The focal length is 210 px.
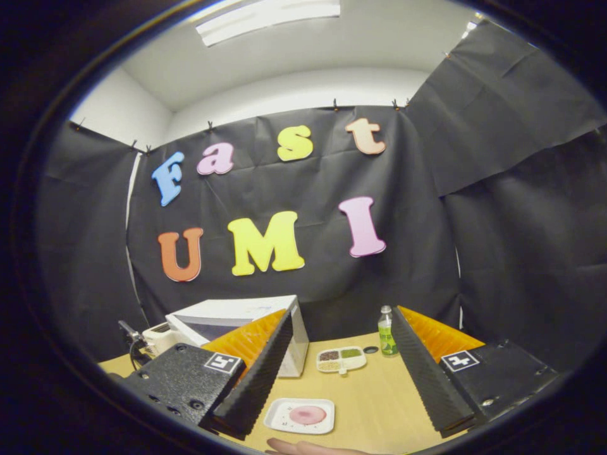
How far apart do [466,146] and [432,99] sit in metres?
0.404

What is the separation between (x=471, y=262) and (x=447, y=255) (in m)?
0.143

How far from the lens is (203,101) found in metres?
1.274

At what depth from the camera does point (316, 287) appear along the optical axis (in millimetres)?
861

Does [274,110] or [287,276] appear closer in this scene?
[287,276]

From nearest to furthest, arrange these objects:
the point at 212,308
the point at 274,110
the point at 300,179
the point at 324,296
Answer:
the point at 212,308
the point at 324,296
the point at 300,179
the point at 274,110

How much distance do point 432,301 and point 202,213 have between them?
126.3 centimetres

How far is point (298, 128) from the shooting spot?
3.458ft

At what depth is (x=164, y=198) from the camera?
972 millimetres

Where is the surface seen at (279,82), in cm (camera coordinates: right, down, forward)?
(-27.1, -138.5, 128.2)

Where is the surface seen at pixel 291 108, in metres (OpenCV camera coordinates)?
(-0.115, -0.895, 1.129)

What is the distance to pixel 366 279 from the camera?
84.8 centimetres

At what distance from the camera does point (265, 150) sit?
1033 mm

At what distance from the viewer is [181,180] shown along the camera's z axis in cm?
101.0

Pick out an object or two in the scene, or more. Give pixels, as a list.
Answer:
- ceiling light panel (269, 13)

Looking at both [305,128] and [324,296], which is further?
[305,128]

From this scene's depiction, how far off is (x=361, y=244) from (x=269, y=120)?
39.22 inches

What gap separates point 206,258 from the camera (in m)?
0.930
